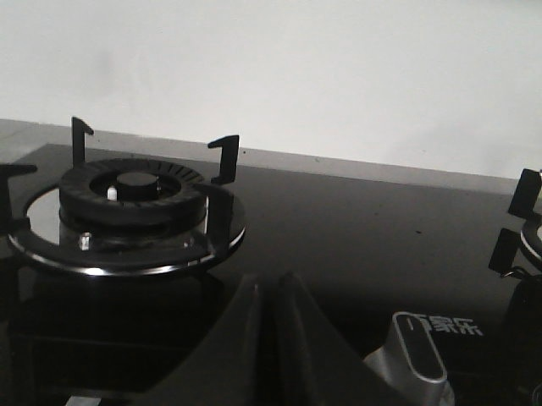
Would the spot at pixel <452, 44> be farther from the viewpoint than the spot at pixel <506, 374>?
Yes
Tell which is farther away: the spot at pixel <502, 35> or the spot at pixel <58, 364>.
The spot at pixel <502, 35>
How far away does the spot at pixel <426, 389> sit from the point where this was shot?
Approximately 0.169 m
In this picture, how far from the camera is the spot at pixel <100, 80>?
Approximately 0.572 m
